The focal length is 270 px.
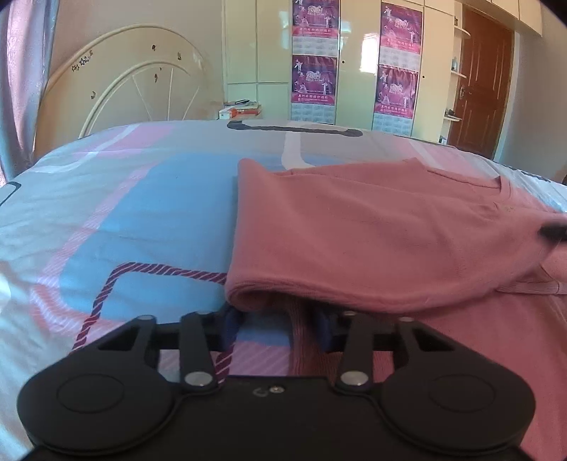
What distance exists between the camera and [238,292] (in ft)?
0.425

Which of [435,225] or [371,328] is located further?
[435,225]

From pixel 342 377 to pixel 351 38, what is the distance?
2.524m

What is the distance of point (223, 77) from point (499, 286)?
2.491 metres

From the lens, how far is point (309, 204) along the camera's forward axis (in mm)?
204

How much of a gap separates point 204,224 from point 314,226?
9.3 centimetres

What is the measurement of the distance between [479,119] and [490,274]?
3.513 m

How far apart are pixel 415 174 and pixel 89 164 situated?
465 mm

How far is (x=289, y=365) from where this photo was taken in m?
0.118

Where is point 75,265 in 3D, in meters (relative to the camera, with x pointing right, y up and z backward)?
(-0.160, -0.018, -0.166)

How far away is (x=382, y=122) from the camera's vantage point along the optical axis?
7.169ft

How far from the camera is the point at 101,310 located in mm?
140

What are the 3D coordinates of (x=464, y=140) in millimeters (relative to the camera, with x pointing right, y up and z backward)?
(2305, 1260, -2495)

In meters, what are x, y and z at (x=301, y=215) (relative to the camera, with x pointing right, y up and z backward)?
(0.017, 0.019, -0.191)

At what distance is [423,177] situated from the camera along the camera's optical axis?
297 millimetres

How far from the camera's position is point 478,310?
13.7 cm

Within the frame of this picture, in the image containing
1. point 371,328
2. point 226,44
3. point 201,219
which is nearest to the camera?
point 371,328

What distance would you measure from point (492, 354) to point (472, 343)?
1.9 cm

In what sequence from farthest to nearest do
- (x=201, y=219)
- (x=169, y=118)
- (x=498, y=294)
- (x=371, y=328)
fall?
1. (x=169, y=118)
2. (x=201, y=219)
3. (x=498, y=294)
4. (x=371, y=328)

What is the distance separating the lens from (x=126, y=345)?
3.13 inches

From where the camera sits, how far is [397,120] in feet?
7.053

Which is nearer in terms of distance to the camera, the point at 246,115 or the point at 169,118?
the point at 169,118

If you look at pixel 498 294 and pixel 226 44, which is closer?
pixel 498 294
